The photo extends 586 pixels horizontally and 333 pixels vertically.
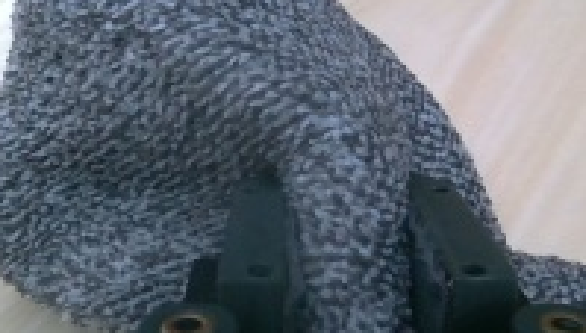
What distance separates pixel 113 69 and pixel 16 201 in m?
0.03

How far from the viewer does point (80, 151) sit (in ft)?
0.34

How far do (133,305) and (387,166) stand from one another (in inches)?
1.82

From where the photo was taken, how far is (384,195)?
90 mm

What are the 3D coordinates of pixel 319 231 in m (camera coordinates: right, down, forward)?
(0.004, 0.009, 0.086)

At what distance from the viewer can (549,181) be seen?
182mm

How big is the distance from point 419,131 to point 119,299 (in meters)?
0.06

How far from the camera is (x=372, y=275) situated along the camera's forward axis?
3.28 inches

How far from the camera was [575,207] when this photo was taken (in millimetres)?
177

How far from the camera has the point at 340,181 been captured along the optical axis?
89 mm

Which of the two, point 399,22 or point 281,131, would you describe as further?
point 399,22

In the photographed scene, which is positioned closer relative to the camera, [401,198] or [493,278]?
[493,278]

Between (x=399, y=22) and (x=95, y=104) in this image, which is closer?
(x=95, y=104)

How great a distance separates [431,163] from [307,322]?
36 millimetres

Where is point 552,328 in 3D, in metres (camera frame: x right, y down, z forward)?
(0.028, 0.018, 0.069)

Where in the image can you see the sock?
[157, 110]

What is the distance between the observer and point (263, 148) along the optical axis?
0.10 metres

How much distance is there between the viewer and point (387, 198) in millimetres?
90
